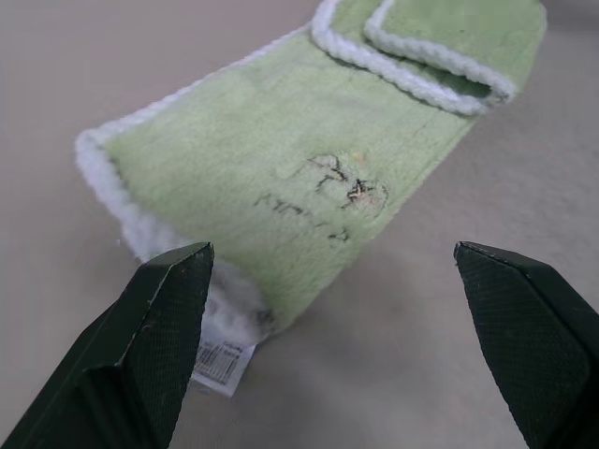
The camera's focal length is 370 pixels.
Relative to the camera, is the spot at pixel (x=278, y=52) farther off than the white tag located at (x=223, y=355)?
Yes.
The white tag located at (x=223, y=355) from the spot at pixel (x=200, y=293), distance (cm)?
Close to 3.6 centimeters.
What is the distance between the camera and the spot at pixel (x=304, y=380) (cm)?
It's about 11.9 centimeters away.
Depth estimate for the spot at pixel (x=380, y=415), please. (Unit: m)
0.114 meters, roughly.
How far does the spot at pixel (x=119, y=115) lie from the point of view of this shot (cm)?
Looks like 17.0 centimeters.
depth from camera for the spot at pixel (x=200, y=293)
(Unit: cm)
9.2 centimeters.
